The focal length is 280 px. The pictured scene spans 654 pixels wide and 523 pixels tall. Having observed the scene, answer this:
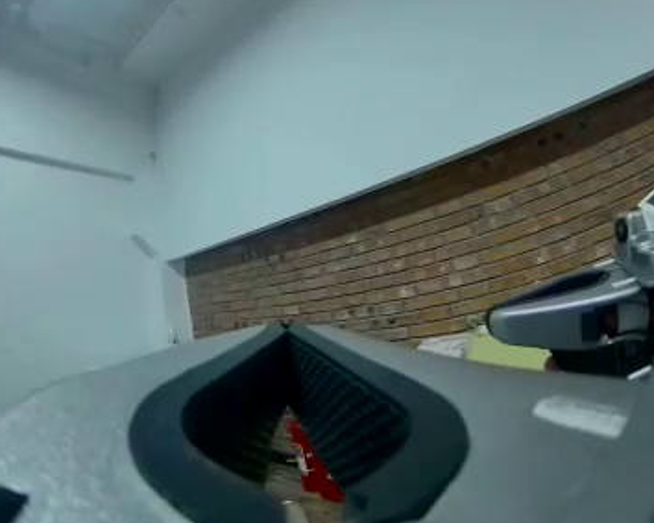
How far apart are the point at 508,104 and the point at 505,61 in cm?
18.6

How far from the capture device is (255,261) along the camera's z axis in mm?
1630

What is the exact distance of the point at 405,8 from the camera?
3.179 ft

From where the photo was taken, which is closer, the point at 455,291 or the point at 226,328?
the point at 455,291

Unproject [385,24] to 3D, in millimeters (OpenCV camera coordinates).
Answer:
(324, -1090, 1025)

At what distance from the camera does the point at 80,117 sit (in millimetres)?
1365

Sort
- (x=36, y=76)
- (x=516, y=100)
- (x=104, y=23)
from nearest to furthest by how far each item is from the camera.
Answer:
(x=516, y=100) → (x=36, y=76) → (x=104, y=23)

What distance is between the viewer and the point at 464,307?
1128 millimetres

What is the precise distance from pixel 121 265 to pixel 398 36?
7.163 feet

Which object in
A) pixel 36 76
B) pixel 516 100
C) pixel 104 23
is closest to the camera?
pixel 516 100

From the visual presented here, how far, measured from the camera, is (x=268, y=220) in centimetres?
139.4

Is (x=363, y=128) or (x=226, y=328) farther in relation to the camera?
(x=226, y=328)

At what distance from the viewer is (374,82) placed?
3.564 feet

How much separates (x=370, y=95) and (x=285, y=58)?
619 millimetres

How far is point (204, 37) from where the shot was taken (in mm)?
1605

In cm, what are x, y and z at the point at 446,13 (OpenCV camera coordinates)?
(58.1, -103.5, 89.6)

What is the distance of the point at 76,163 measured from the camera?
137.1 cm

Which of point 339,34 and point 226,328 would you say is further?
point 226,328

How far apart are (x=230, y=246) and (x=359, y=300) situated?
90.1cm

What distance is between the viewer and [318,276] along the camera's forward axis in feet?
4.706

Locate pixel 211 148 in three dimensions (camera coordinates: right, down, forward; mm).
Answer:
(-741, -713, 1590)

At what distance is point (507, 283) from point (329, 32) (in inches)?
57.05

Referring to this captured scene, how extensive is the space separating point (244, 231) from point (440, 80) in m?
1.205
